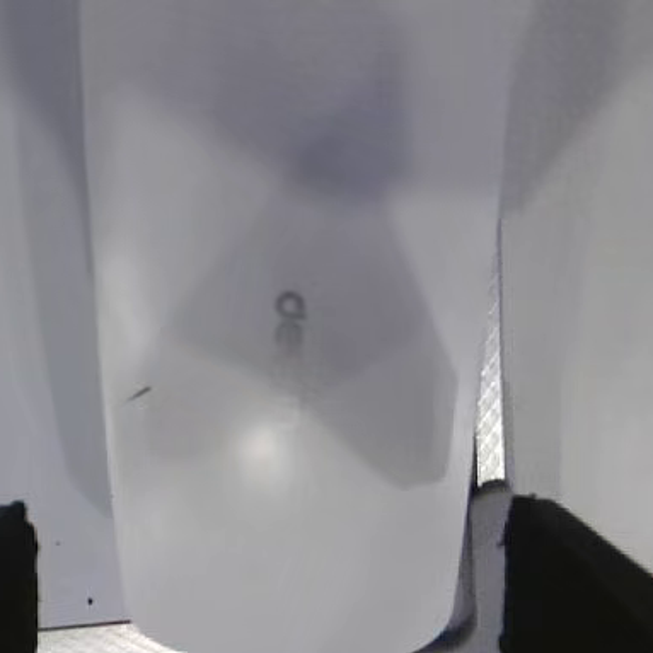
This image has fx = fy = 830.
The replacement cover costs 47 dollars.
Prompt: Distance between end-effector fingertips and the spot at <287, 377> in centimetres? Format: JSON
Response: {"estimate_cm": 2.9}

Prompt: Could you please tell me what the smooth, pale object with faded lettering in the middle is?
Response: I can't tell exactly what it is, but it looks like a smooth, pale, glossy object with rounded corners and faded lettering.

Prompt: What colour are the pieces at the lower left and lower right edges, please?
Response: Black

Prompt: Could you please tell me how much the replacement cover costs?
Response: The replacement cover costs 47 dollars.

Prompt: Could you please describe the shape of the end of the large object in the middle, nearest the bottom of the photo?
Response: It is broad with rounded corners.

